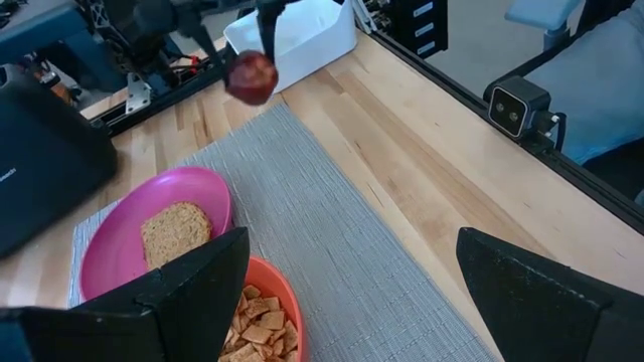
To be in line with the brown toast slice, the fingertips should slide 7.2 in left.
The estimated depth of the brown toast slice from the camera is 14.8 in.
